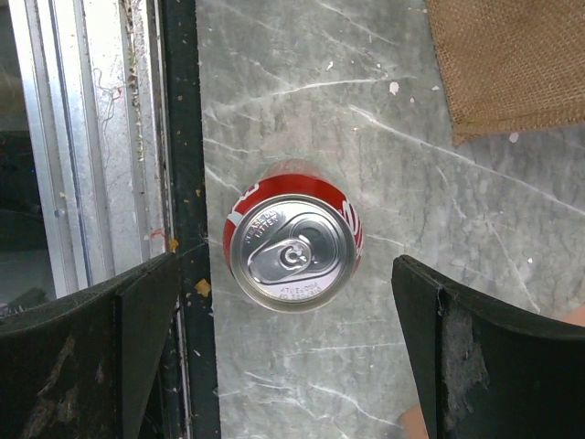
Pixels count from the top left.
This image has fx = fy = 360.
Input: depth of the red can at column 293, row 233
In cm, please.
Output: 15.1 cm
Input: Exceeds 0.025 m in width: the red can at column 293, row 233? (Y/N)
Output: Y
